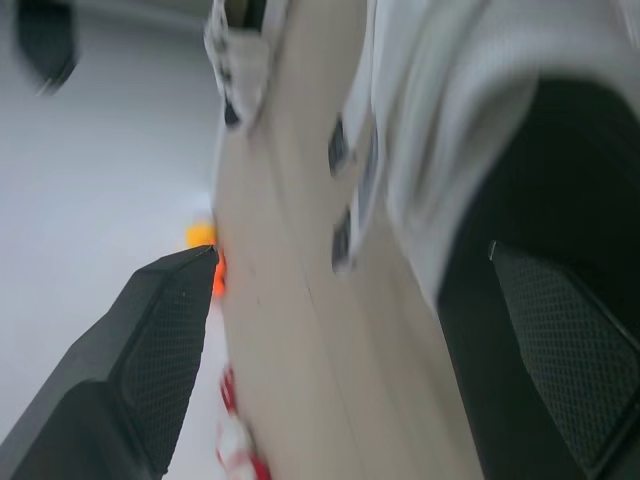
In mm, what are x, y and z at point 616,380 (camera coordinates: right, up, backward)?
(47, -23, -62)

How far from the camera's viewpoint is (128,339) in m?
0.060

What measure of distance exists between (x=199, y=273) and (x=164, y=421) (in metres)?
0.031

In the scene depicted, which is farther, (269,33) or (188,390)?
(269,33)

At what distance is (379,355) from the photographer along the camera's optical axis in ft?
0.788

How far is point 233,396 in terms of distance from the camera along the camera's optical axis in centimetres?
67.6

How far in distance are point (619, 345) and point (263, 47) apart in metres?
0.425

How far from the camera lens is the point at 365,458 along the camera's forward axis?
0.851 ft

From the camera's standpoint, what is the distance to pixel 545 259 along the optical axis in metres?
0.080

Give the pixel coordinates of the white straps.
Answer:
(440,120)

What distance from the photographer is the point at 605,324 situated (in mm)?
64

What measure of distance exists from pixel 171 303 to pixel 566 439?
0.250ft

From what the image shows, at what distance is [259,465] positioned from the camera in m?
0.549

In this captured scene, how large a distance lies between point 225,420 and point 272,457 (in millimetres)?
164

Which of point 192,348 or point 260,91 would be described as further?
point 260,91

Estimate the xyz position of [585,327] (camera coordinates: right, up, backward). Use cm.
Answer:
(4.6, -1.6, -6.8)

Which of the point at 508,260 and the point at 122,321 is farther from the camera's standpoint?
the point at 508,260

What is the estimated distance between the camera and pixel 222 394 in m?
0.661
